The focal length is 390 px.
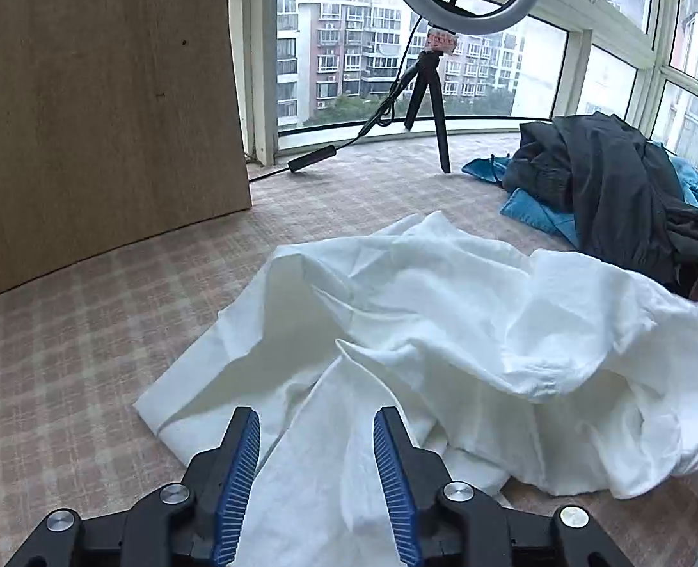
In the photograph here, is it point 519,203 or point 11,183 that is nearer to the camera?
point 11,183

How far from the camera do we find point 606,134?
16.92 inches

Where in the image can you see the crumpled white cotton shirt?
[452,341]

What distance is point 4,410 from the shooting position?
0.209 m

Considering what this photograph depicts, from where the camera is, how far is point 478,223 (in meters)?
0.466

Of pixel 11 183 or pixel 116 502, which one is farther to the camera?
pixel 11 183

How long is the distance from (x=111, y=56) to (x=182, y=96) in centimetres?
9.4

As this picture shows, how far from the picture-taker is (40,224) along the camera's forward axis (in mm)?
330

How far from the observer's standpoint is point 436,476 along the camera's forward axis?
8.1 cm

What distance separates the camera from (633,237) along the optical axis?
36.1 cm

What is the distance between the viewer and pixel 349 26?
1.807 ft

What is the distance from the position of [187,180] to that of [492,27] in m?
0.491

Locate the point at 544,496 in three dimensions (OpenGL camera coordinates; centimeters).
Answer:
(13.5, -13.9, -21.2)

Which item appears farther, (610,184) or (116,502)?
(610,184)

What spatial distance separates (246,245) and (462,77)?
64.2 centimetres

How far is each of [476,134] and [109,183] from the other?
71.7 centimetres

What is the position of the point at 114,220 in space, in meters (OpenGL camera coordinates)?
(-0.260, 0.075, -0.380)

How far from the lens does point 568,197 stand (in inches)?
16.87
